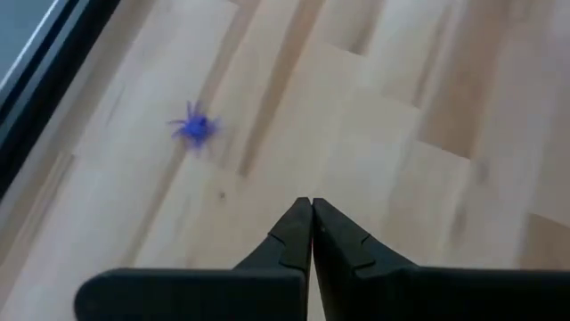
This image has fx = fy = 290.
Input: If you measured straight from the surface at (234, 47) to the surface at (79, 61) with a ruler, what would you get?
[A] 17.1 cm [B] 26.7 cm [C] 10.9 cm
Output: C
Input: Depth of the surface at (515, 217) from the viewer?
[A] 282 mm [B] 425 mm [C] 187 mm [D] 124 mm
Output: C
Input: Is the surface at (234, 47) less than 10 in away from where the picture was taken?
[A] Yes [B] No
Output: A
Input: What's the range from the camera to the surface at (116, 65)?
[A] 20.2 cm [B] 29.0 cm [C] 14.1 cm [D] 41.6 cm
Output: A
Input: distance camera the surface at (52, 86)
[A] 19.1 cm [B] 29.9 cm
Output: A
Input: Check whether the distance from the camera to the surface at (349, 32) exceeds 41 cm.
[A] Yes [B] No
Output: B
